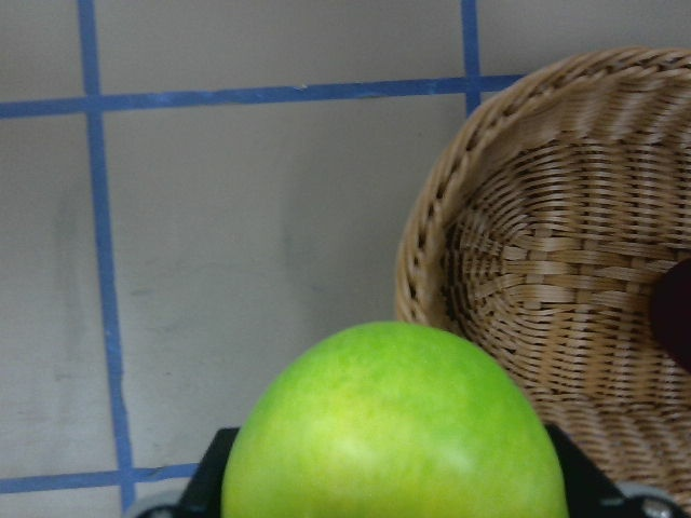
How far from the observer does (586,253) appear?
1.048ft

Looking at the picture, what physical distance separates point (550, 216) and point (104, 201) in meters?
0.28

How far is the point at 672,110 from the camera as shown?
0.29 meters

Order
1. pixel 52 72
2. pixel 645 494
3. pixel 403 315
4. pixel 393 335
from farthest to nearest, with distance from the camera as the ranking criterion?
pixel 52 72
pixel 403 315
pixel 393 335
pixel 645 494

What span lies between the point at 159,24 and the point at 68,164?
102 millimetres

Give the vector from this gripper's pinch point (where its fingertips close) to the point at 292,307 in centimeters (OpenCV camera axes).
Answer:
(-4.7, -2.7, 16.1)

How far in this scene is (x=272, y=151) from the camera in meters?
0.31

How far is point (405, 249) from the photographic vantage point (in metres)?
0.25

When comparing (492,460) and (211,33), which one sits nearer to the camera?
(492,460)

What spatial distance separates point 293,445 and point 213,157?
21.8 cm

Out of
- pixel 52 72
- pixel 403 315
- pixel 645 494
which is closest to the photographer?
pixel 645 494

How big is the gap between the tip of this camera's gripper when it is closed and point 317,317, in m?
0.17

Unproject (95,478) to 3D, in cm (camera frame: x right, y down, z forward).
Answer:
(-16.3, 14.2, 32.3)

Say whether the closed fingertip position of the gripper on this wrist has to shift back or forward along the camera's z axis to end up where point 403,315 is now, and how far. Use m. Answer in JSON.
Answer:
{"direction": "forward", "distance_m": 0.096}

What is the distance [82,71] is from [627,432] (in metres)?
0.40

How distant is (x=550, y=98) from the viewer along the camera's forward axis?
254mm

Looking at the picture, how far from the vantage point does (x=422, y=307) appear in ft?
0.84

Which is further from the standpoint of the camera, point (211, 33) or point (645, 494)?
point (211, 33)

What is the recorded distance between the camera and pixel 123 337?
12.47 inches

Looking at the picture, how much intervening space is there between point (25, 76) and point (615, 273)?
38.7cm

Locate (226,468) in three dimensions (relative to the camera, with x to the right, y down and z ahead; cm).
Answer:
(-3.0, 5.3, 12.5)

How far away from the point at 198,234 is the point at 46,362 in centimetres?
12.5

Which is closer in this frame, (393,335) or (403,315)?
(393,335)

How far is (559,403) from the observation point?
0.32 meters

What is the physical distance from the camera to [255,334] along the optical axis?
321 mm

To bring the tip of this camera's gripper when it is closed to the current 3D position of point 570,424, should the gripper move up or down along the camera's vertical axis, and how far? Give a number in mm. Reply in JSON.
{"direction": "down", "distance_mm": 44}

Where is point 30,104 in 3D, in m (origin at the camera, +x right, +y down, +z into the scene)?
(-0.192, -0.094, 0.303)
